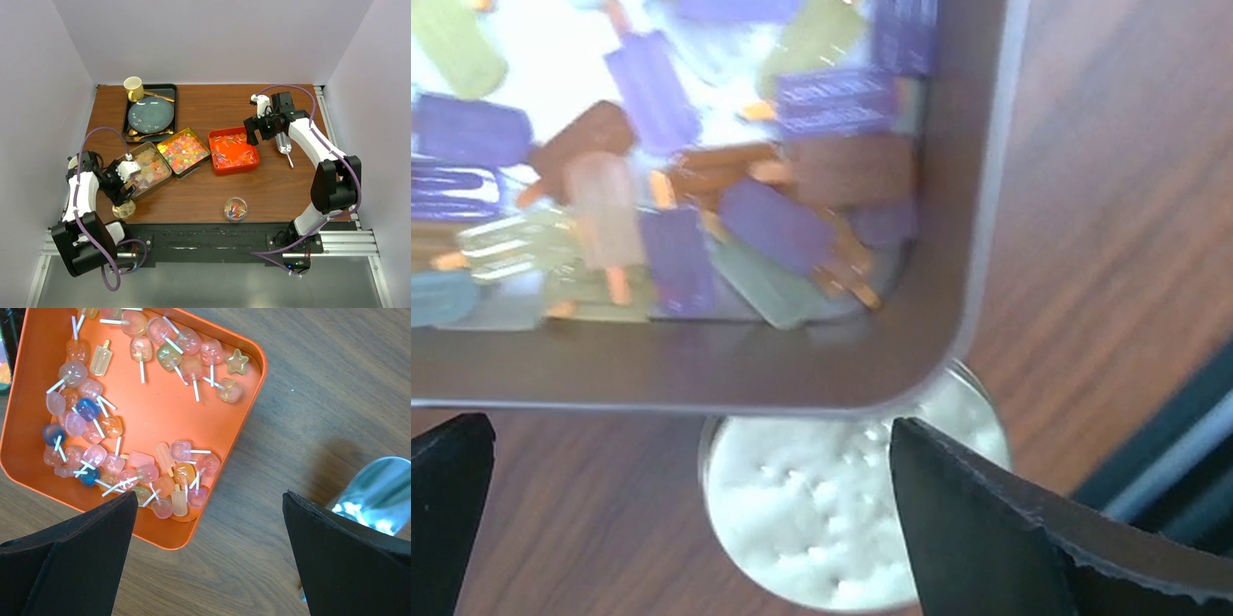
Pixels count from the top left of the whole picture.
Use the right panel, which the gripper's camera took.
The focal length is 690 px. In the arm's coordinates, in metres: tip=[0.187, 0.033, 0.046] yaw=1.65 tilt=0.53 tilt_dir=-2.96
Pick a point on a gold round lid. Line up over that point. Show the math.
Gold round lid: at (850, 500)
Going straight down, the gripper lands at: (703, 371)
Gap right in the picture: about 0.039 m
Gap up in the picture: about -0.034 m
Picture right, in the arm's axes = (cos(yaw), sin(yaw)) = (cos(1.65), sin(1.65)) = (-0.079, 0.997)
Picture up, in the arm's axes = (-sin(yaw), cos(yaw)) = (-0.997, -0.079)
Move = gap right * picture right + gap up * picture up = 0.039 * (-0.079, 0.997) + (-0.034) * (-0.997, -0.079) = (0.031, 0.042) m
Target = tip + move = (0.187, 0.033) + (0.031, 0.042) = (0.218, 0.075) m
Distance to move = sqrt(0.031^2 + 0.042^2) = 0.052 m
Lined up before the move (within 0.02 m)? 0.052 >= 0.02, so no
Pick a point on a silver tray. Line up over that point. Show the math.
Silver tray: at (683, 385)
Going straight down, the gripper lands at: (703, 371)
Gap right in the picture: about -0.001 m
Gap up in the picture: about 0.012 m (as if seen from straight overhead; perspective puts the point's pixel below the landing spot)
Picture right, in the arm's axes = (cos(yaw), sin(yaw)) = (cos(1.65), sin(1.65)) = (-0.079, 0.997)
Picture up, in the arm's axes = (-sin(yaw), cos(yaw)) = (-0.997, -0.079)
Move = gap right * picture right + gap up * picture up = -0.001 * (-0.079, 0.997) + 0.012 * (-0.997, -0.079) = (-0.012, -0.002) m
Target = tip + move = (0.187, 0.033) + (-0.012, -0.002) = (0.175, 0.031) m
Distance to move = sqrt((-0.012)^2 + (-0.002)^2) = 0.012 m
Lined up before the move (within 0.02 m)? 0.012 < 0.02, so yes
